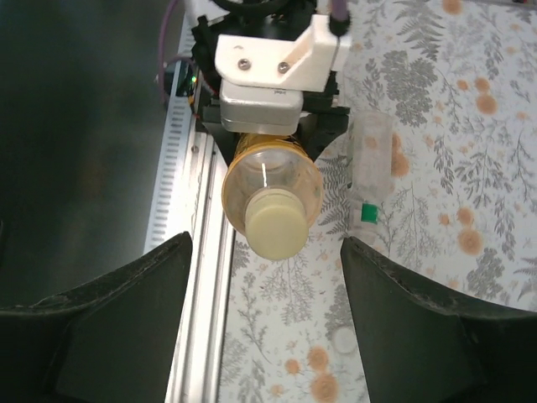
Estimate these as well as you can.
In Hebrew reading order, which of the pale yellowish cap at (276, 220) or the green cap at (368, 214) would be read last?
The pale yellowish cap.
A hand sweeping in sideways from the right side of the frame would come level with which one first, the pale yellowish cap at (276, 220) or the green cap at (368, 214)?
The green cap.
